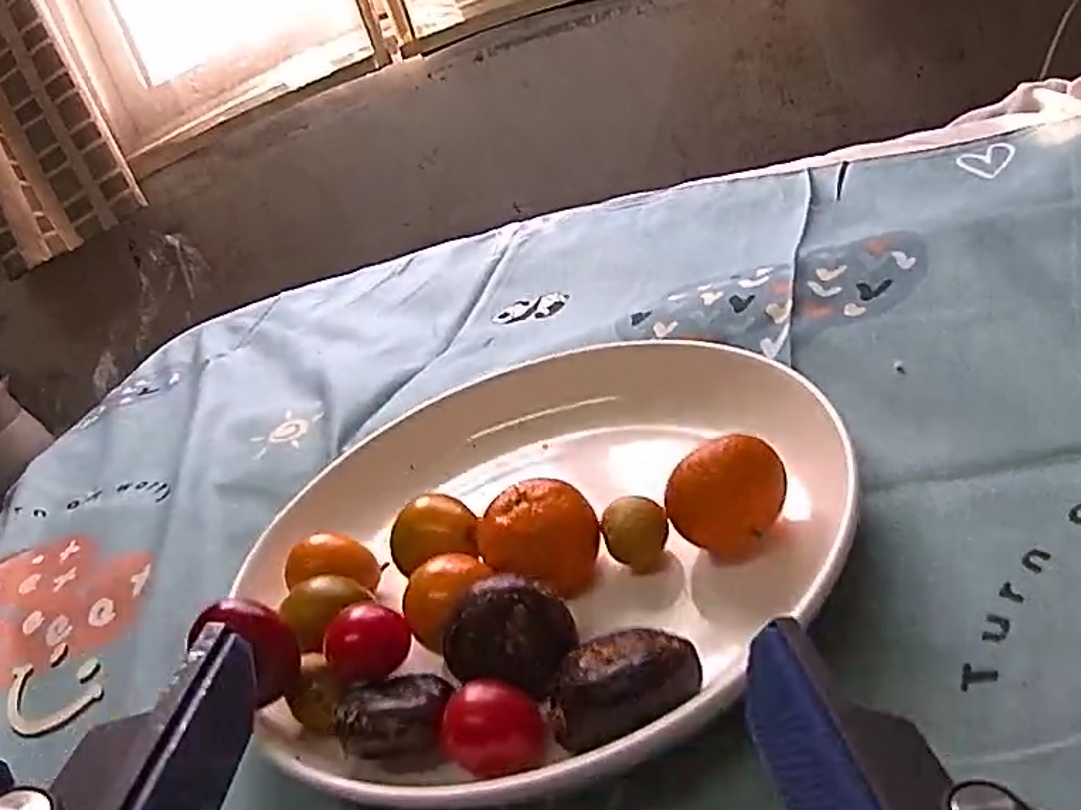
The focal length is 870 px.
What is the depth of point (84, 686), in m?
0.382
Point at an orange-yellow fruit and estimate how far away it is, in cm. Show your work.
Position in the image: (435, 584)
Endpoints: (412, 629), (465, 552)
Span in pixels = sqrt((465 - 412)^2 + (629 - 552)^2) = 93 px
Actual span: about 3.3 cm
Depth = focal length * actual span / span in pixels = 870 * 3.3 / 93 = 30.9 cm
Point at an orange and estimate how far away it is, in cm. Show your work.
Position in the image: (727, 487)
Endpoints: (688, 538), (767, 444)
Span in pixels = sqrt((767 - 688)^2 + (538 - 444)^2) = 123 px
Actual span: about 4.3 cm
Depth = focal length * actual span / span in pixels = 870 * 4.3 / 123 = 30.4 cm
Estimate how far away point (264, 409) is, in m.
0.568
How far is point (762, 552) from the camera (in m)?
0.299
